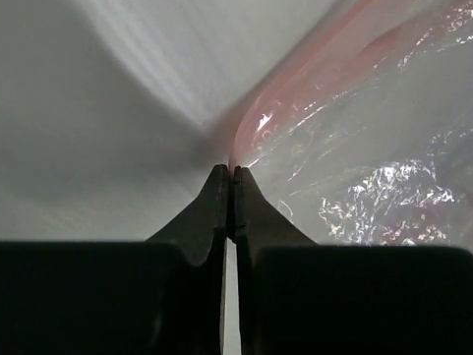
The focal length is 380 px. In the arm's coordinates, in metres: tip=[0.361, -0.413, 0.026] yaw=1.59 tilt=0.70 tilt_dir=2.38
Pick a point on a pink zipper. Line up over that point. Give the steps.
Pink zipper: at (317, 53)
Where the gripper would land: (230, 171)
Gap right in the picture ≈ 0.037 m
Gap up in the picture ≈ 0.043 m
Picture right, in the arm's axes = (cos(yaw), sin(yaw)) = (cos(1.59), sin(1.59)) = (-0.019, 1.000)
Picture up, in the arm's axes = (-sin(yaw), cos(yaw)) = (-1.000, -0.019)
Move = gap right × picture right + gap up × picture up = 0.037 × (-0.019, 1.000) + 0.043 × (-1.000, -0.019) = (-0.044, 0.036) m
Target = tip + move = (0.361, -0.413) + (-0.044, 0.036) = (0.317, -0.377) m
Length of the move = √((-0.044)² + 0.036²) = 0.057 m
Lined up before moving (within 0.02 m)? 0.057 ≥ 0.02, so no
